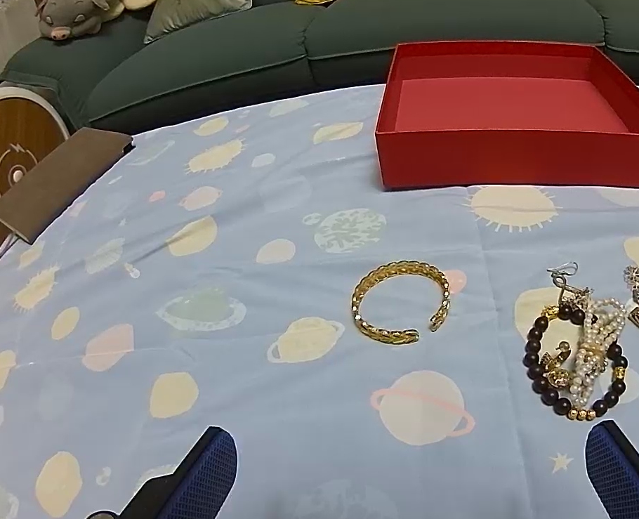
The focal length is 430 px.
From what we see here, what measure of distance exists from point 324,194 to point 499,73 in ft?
0.94

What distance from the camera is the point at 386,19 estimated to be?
2.943ft

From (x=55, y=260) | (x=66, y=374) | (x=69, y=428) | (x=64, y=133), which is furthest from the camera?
(x=64, y=133)

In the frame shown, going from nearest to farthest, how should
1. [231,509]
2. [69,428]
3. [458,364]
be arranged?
[231,509] → [458,364] → [69,428]

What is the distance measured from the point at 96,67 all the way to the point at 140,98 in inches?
11.63

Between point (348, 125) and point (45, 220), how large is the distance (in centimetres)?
39.5

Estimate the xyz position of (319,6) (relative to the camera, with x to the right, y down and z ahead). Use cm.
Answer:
(-3.7, -71.0, 108.2)

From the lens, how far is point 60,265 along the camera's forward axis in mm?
396

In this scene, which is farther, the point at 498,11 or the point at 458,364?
the point at 498,11

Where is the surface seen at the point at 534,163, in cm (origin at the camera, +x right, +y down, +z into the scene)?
(15.4, -7.5, 28.7)

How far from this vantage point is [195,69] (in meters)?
1.03

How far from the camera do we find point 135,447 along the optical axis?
223 millimetres

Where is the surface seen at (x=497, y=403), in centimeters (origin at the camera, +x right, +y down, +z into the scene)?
(8.4, 6.9, 18.8)

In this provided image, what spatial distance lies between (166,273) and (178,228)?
5.6 cm

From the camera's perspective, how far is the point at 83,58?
44.60 inches

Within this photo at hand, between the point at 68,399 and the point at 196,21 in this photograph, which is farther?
the point at 196,21

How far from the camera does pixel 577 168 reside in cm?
27.9

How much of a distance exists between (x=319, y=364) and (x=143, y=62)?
120.3 centimetres

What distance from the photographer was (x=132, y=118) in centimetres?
113.5

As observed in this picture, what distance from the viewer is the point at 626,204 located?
10.36 inches

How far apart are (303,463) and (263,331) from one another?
9.0 centimetres

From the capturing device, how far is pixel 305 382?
0.746 ft

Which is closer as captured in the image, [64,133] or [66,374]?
[66,374]
